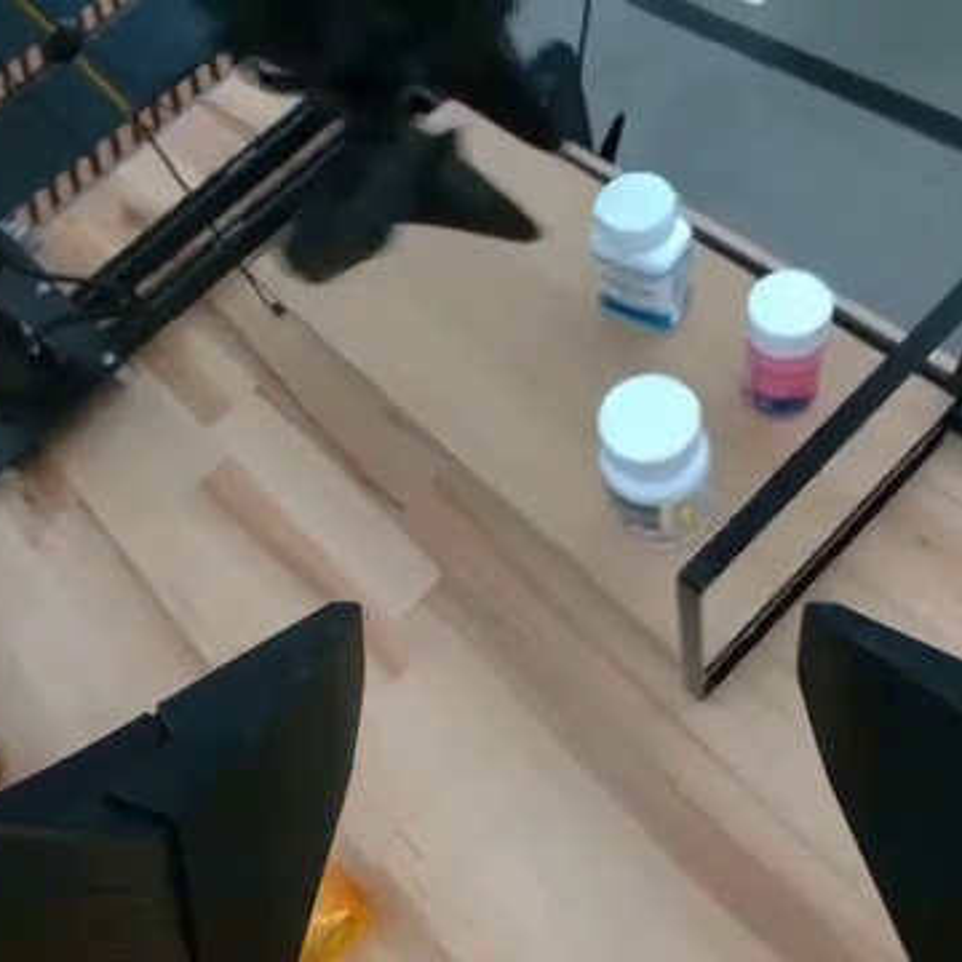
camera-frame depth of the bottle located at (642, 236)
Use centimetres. About 43.5 cm.
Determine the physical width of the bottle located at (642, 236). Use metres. About 0.051 m.
